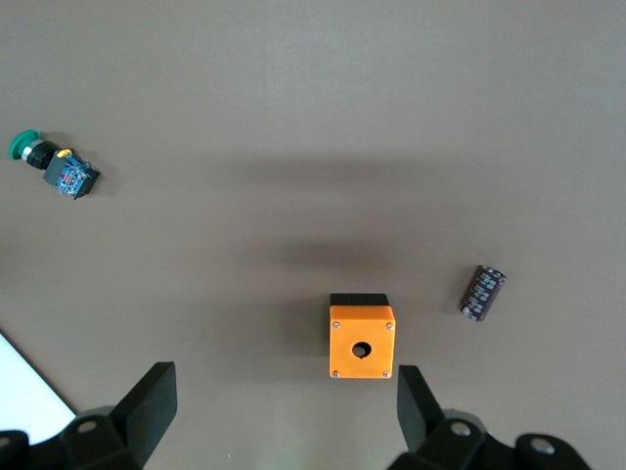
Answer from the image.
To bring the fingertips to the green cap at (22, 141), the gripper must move 11.5 inches left, 5.2 inches up and 9.8 inches forward.
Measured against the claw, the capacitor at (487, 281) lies right.
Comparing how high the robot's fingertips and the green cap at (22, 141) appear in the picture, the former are lower.
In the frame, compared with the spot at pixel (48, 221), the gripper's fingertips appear lower.
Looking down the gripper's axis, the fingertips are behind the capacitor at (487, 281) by 10.6 inches.
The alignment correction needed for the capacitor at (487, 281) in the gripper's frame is 8.4 inches right and 0.9 inches down.
